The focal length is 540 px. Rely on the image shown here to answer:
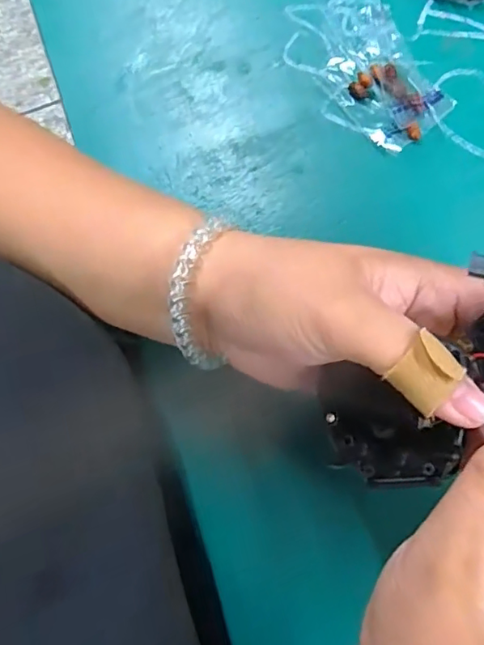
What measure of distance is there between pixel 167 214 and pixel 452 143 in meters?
0.18

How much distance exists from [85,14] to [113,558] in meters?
0.32

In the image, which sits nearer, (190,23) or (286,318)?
(286,318)

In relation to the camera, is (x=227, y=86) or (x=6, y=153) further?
(x=227, y=86)

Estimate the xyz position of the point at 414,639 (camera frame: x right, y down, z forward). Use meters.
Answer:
(0.048, 0.084, 0.158)

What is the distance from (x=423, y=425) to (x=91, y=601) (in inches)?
5.00

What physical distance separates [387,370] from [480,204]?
7.05 inches

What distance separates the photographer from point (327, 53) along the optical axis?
314 millimetres

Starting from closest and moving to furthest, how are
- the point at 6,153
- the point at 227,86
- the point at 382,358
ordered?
the point at 382,358, the point at 6,153, the point at 227,86

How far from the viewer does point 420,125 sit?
0.968ft

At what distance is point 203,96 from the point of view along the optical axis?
1.063 feet

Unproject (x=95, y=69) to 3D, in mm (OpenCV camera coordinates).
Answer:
(-94, -163, 338)

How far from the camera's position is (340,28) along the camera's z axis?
31.5 centimetres

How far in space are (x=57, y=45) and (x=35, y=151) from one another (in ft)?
0.47

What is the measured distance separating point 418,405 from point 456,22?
0.881 ft

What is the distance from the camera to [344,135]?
305 millimetres

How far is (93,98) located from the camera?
1.100 feet

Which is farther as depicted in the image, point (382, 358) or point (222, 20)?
point (222, 20)

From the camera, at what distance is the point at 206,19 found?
32.9 centimetres

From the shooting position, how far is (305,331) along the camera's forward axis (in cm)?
17.5

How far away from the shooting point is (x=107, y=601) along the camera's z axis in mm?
215

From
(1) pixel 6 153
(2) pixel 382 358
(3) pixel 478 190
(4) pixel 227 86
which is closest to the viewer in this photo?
(2) pixel 382 358

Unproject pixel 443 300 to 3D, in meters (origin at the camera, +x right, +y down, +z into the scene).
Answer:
(0.074, -0.008, 0.190)
